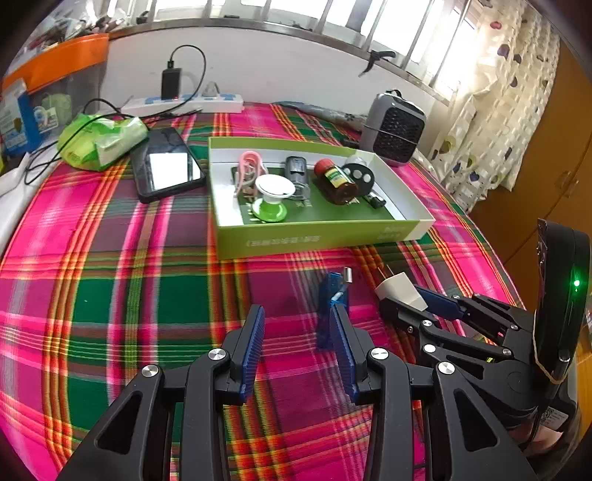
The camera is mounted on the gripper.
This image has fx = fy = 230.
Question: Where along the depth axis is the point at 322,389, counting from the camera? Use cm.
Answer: 12.6 centimeters.

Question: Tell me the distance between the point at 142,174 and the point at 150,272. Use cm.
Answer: 12.4 centimeters.

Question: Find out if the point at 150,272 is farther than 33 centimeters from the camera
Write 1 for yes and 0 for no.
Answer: 0

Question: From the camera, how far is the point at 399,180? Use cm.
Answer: 27.7 centimeters.

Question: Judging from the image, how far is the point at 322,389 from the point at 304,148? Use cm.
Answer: 26.2 centimeters.

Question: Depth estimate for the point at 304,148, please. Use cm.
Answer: 27.0 centimeters.

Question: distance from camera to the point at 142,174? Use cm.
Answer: 19.4 centimeters.

